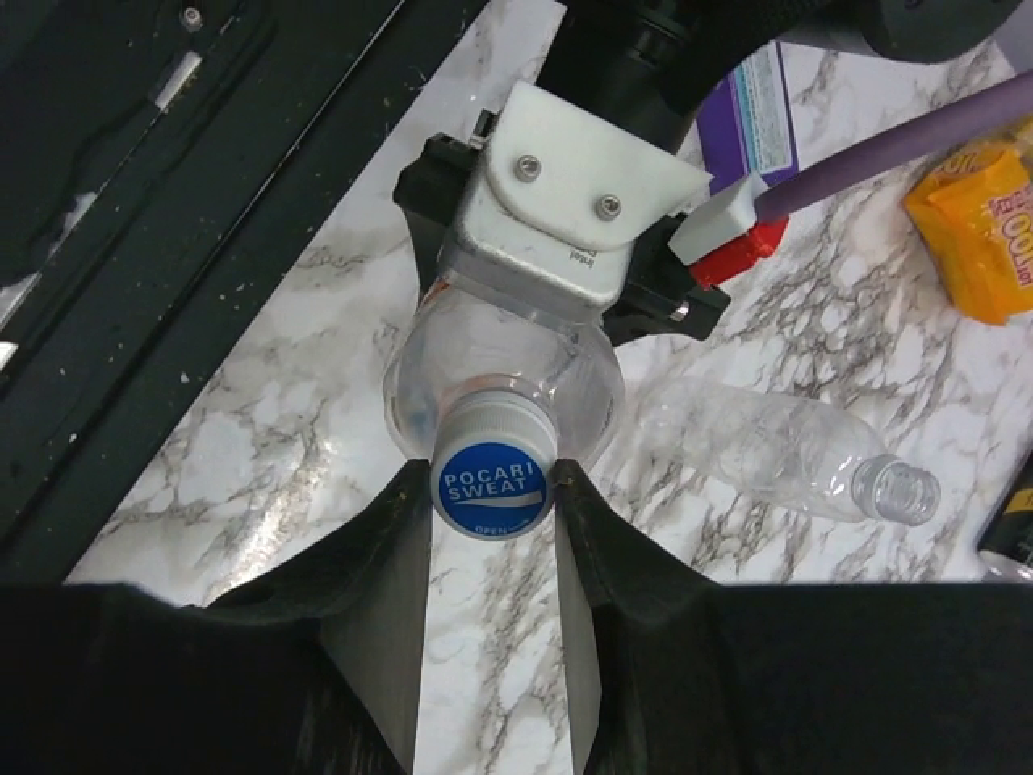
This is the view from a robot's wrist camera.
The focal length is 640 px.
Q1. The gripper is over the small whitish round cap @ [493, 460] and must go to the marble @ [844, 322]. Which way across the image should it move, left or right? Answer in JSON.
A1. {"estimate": "right"}

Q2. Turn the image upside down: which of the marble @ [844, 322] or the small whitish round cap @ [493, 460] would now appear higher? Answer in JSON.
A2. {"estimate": "the small whitish round cap"}

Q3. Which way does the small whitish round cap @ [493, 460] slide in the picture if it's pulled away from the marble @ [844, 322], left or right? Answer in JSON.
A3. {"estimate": "left"}

